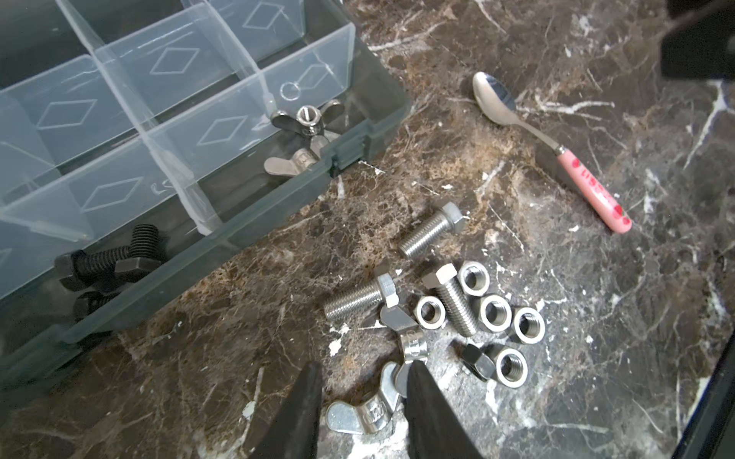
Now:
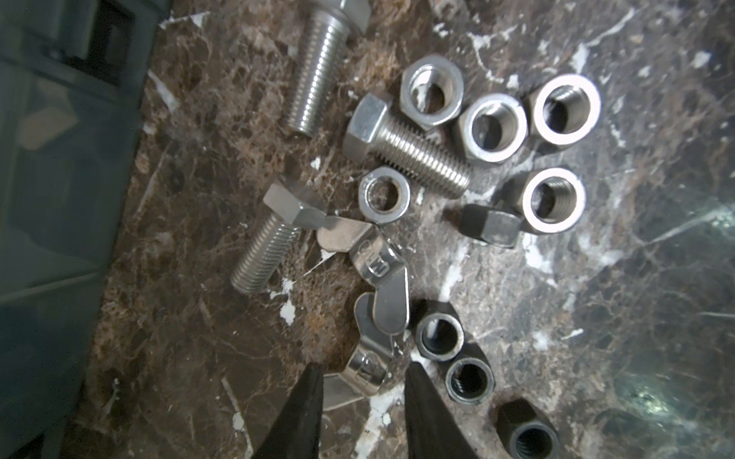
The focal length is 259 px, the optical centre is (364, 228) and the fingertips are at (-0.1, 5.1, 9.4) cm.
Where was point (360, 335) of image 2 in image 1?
[380, 388]
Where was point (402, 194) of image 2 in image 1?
[438, 317]
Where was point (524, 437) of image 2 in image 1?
out of view
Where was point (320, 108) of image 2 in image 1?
[420, 250]
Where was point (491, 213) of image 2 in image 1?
[483, 355]
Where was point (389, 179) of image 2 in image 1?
[436, 305]
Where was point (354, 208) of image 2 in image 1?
[406, 308]
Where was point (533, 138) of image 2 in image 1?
[510, 329]
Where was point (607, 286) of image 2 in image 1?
[523, 441]
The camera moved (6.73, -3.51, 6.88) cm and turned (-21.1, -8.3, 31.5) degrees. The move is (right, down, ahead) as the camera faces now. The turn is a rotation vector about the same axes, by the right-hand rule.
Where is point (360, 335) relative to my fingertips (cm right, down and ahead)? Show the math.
In image 1: (380, 388)
Lens distortion: small
Without the rotation = (380, 388) rotated by (21.1, 8.3, -31.5) degrees = (463, 247)
Parallax in x = 463 - 360 = 103 px
Pixels from centre = 463 - 364 = 99 px
Depth = (focal length * move right - pixels from centre * move ahead) / parallax = (259 * 6.73 - 99 * 6.88) / 103 = (1743.07 - 681.12) / 103 = 1061.95 / 103 = 10.3 cm
Right of the camera ~ -0.2 cm
Down from the camera ~ 4.0 cm
From the fingertips = (right, down, depth) - fingertips = (-0.2, 4.0, 10.3) - (-0.1, 5.1, 9.4) = (-0.1, -1.1, 0.9) cm
Between the fingers? maybe
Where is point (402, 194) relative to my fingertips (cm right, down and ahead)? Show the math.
In image 1: (438, 317)
Lens distortion: small
Without the rotation = (438, 317) rotated by (21.1, 8.3, -31.5) degrees = (488, 162)
Parallax in x = 488 - 402 = 86 px
Pixels from centre = 488 - 364 = 124 px
Depth = (focal length * move right - pixels from centre * move ahead) / parallax = (259 * 6.73 - 124 * 6.88) / 86 = (1743.07 - 853.12) / 86 = 889.95 / 86 = 10.3 cm
Right of the camera = (x - centre x) * depth / focal length = (402 - 364) * 10.3 / 259 = 1.5 cm
Down from the camera = (y - centre y) * depth / focal length = (194 - 228) * 10.3 / 259 = -1.4 cm
From the fingertips = (right, down, depth) - fingertips = (1.5, -1.4, 10.3) - (-0.1, 5.1, 9.4) = (1.6, -6.5, 0.9) cm
Between the fingers? no
